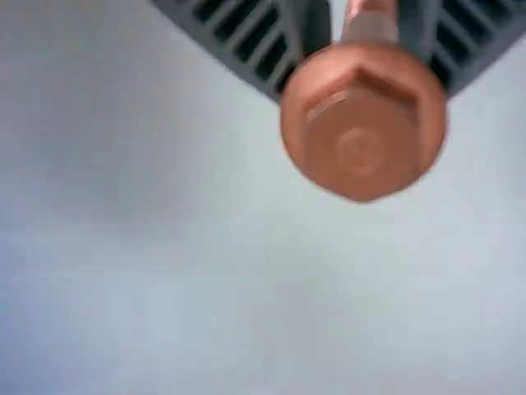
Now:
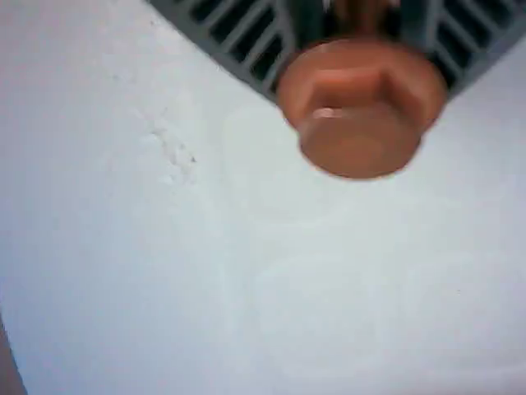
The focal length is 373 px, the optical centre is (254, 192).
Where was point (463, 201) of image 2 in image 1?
out of view
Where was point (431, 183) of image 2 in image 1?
out of view
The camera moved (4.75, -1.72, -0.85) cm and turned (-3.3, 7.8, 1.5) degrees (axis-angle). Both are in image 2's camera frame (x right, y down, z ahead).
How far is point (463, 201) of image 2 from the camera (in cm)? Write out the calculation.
Same point in image 1: out of view, so can't triangulate
Estimated depth ≈ 28.7 cm
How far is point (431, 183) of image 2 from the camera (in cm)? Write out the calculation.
Same point in image 1: out of view, so can't triangulate
Estimated depth ≈ 28.5 cm
